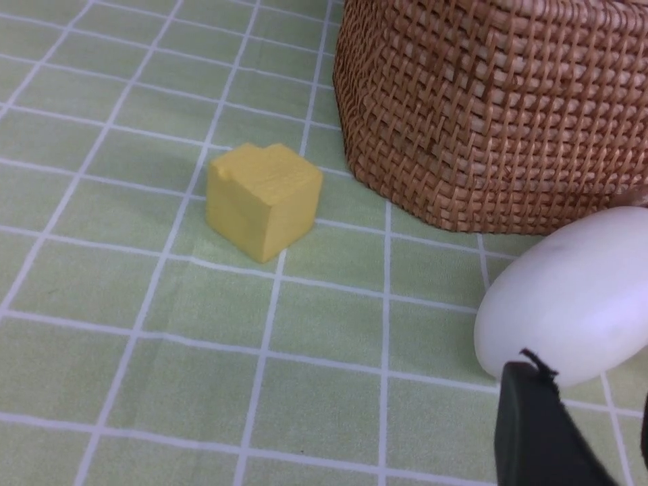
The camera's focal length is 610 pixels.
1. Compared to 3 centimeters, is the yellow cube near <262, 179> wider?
Yes.
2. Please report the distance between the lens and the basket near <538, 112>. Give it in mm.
260 millimeters.
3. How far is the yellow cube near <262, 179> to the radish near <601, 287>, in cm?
13.9 centimeters.
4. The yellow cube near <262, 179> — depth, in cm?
25.0 centimeters.
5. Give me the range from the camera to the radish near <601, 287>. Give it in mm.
228 millimeters.
